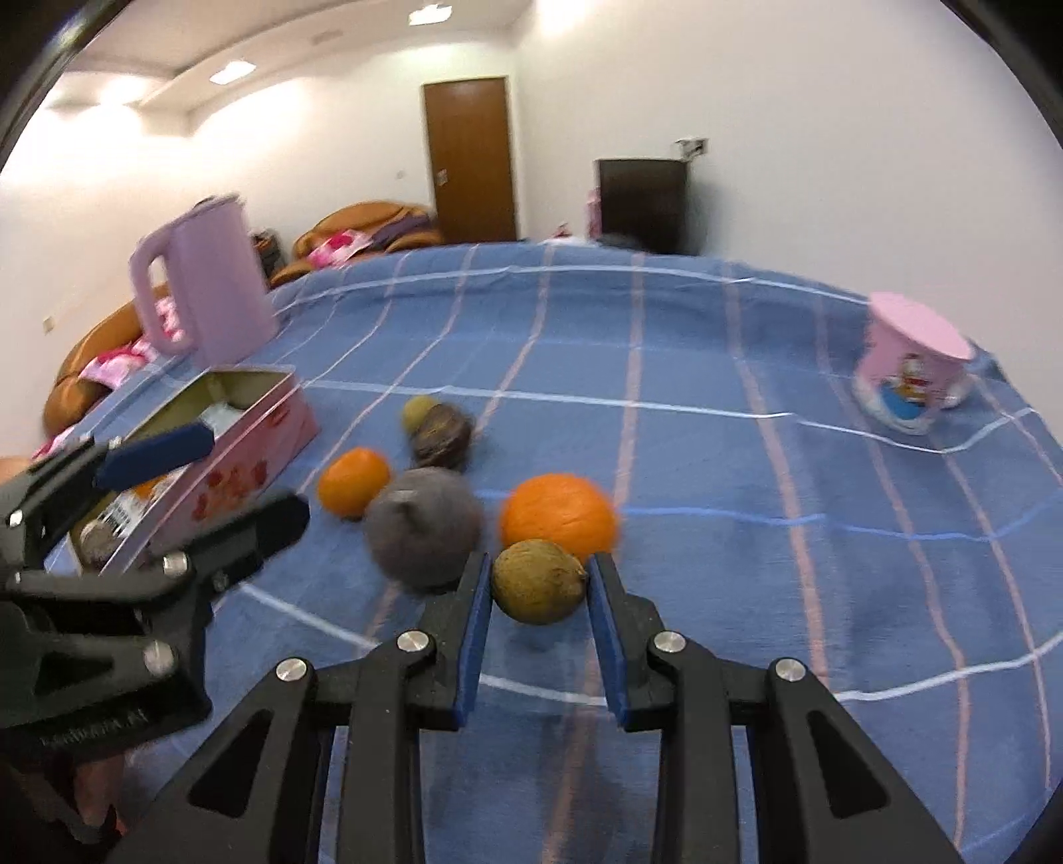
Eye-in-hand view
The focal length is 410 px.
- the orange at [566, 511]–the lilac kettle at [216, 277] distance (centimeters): 49.6
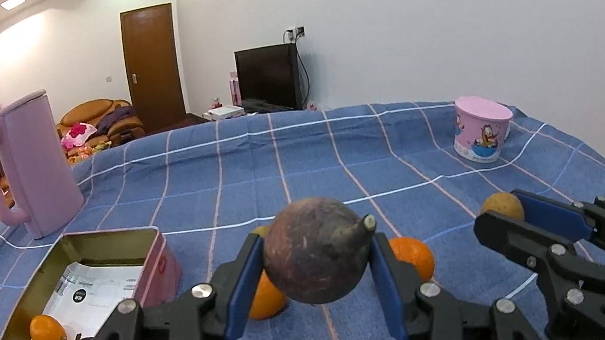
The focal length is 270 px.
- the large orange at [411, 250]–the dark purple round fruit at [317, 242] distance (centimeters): 10.9
